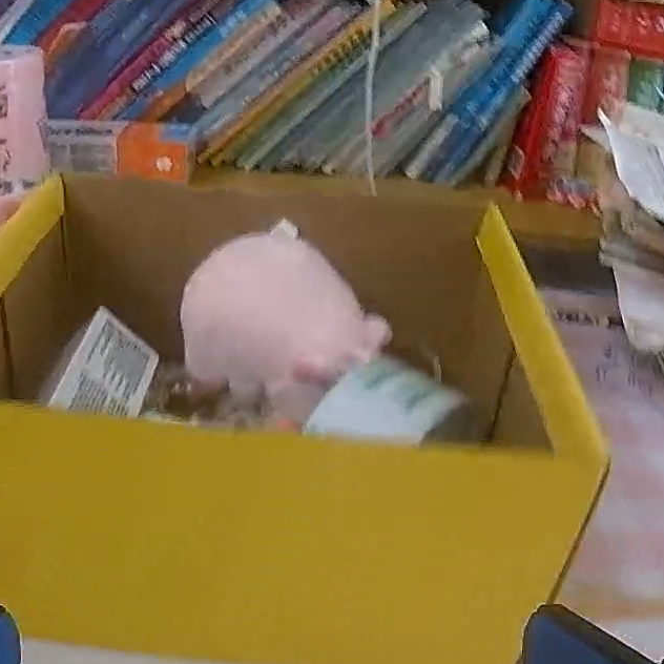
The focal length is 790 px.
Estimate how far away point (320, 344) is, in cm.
34.3
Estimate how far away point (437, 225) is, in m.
0.398
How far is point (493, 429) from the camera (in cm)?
35.5
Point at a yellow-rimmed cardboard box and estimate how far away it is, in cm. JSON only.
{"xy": [126, 534], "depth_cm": 25.7}
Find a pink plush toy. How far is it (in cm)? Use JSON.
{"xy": [272, 320], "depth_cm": 35.2}
